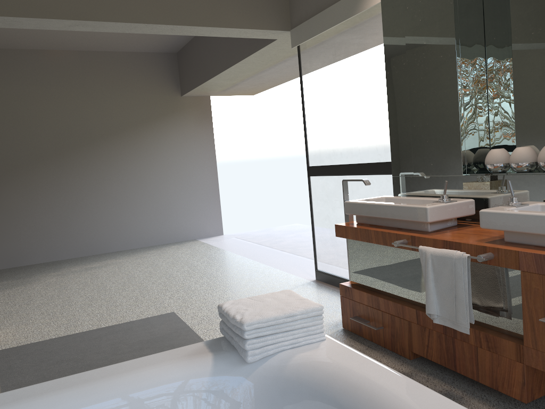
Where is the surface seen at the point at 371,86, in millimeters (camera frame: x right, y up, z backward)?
(1230, 1402, -5847)

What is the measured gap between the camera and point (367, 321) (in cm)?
290

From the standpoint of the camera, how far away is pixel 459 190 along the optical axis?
2757mm

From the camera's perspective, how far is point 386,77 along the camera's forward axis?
3200 millimetres

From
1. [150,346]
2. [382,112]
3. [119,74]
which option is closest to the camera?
[150,346]

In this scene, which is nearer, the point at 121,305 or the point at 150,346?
the point at 150,346

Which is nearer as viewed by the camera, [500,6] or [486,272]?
[486,272]

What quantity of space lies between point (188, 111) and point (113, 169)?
1499mm

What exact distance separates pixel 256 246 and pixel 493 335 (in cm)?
466

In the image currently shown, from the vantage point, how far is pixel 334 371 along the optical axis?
1.46 m

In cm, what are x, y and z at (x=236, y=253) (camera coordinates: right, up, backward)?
(-48, -70, -621)

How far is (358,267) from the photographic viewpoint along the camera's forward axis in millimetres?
3021

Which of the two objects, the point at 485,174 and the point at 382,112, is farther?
the point at 382,112

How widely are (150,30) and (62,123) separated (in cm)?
355

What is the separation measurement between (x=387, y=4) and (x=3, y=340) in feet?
12.0

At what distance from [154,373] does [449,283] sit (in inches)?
53.6

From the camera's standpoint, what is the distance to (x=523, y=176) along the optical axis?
7.80 feet

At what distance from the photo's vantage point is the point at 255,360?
62.3 inches

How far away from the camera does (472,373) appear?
2.22 meters

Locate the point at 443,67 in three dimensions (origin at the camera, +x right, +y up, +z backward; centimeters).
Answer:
(99, 76, -274)

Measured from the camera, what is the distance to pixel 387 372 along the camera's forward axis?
1.40m

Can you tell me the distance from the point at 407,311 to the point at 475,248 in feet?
2.05

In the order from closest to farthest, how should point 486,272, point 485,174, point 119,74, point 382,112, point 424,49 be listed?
point 486,272
point 485,174
point 424,49
point 382,112
point 119,74
